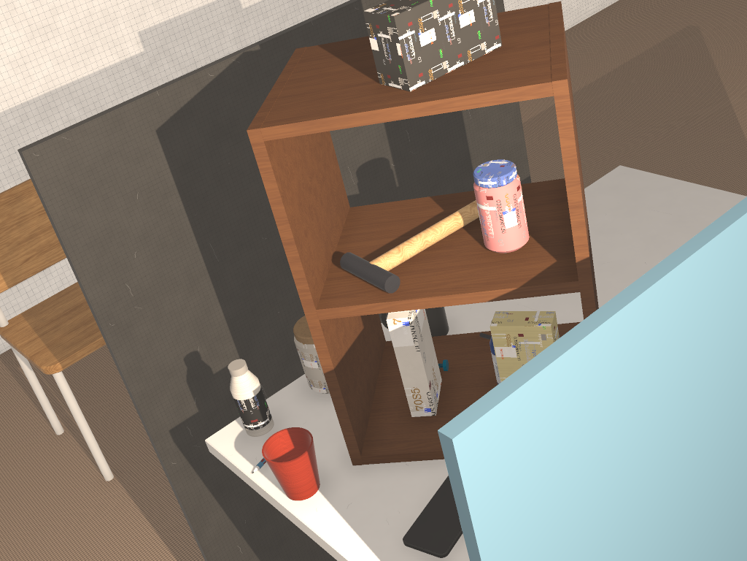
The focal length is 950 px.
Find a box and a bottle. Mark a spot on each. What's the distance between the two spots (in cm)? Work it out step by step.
Box: pixel (429, 38), depth ~ 116.5 cm
Bottle: pixel (249, 399), depth ~ 155.3 cm
Difference in the image plane ~ 56.1 cm
Depth difference = 155.3 - 116.5 = 38.8 cm
Total distance = sqrt(difference in the image plane**2 + depth difference**2) = sqrt(56.1**2 + 38.8**2) = 68.2 cm
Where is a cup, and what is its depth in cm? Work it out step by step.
Position in the image: (296, 471)
Edge pixels: (280, 430), (312, 495)
Apparent span = sqrt((312 - 280)**2 + (495 - 430)**2) = 72 px
Actual span ~ 10.9 cm
Distance from the camera = focal length * actual span / apparent span = 950 * 10.9 / 72 = 143.8 cm
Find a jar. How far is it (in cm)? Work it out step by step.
Position in the image: (500, 206)
Edge pixels: (493, 161), (508, 252)
Apparent span = sqrt((508 - 493)**2 + (252 - 161)**2) = 92 px
Actual span ~ 12.9 cm
Distance from the camera = focal length * actual span / apparent span = 950 * 12.9 / 92 = 133.2 cm
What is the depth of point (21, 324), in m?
3.023
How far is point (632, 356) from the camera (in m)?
1.004
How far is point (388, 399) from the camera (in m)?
1.568
